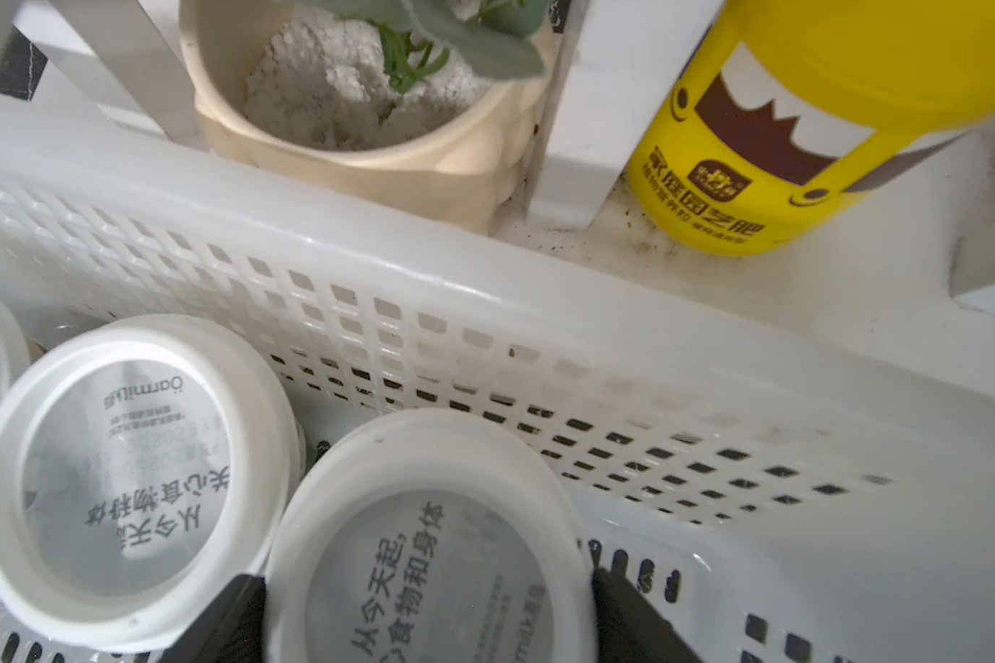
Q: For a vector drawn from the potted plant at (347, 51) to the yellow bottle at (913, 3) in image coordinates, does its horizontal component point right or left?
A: Right
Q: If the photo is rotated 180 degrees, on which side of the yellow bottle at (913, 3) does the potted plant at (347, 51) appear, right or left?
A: Right
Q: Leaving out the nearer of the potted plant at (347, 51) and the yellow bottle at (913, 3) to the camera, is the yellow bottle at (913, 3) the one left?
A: No
